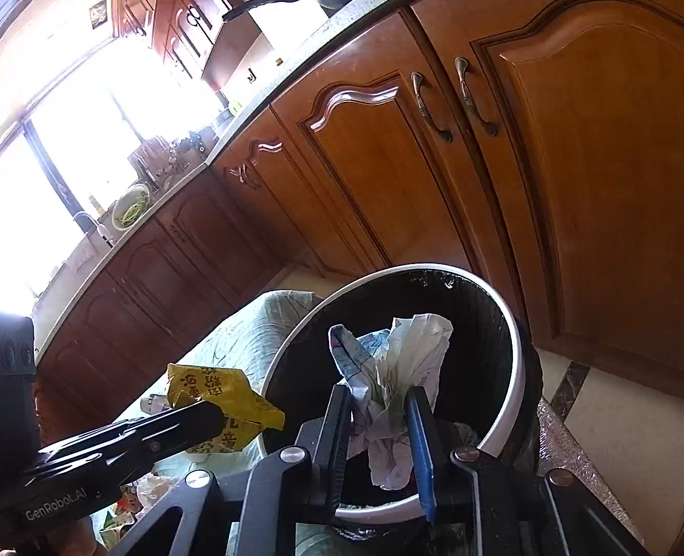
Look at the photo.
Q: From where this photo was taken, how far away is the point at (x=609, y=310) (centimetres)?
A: It's 36.5 centimetres away.
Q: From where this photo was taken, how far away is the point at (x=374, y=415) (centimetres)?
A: It's 12.3 centimetres away.
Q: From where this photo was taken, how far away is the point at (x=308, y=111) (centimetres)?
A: It's 58.4 centimetres away.
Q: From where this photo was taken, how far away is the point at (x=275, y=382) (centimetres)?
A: It's 25.2 centimetres away.
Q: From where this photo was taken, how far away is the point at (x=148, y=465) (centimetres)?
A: It's 10.4 centimetres away.
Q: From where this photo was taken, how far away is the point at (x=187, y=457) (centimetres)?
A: It's 28.1 centimetres away.
